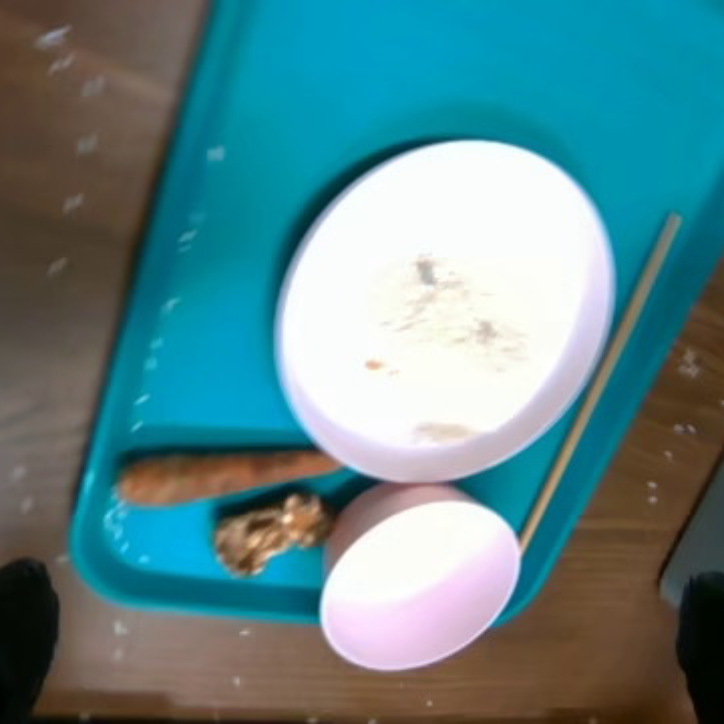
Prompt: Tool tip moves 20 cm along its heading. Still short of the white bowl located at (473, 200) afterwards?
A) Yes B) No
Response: A) Yes

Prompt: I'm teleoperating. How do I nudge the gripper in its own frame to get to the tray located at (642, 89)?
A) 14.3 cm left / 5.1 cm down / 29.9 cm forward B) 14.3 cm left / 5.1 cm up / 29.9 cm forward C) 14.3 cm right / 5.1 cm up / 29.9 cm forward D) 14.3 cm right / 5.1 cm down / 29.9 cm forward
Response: C) 14.3 cm right / 5.1 cm up / 29.9 cm forward

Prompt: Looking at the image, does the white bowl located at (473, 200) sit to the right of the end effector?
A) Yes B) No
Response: A) Yes

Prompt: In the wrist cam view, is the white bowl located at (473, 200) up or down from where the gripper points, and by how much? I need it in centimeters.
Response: 0.2 cm up

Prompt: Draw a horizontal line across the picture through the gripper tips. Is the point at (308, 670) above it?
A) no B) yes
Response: A) no

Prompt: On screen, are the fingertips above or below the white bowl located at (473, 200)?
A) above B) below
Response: B) below

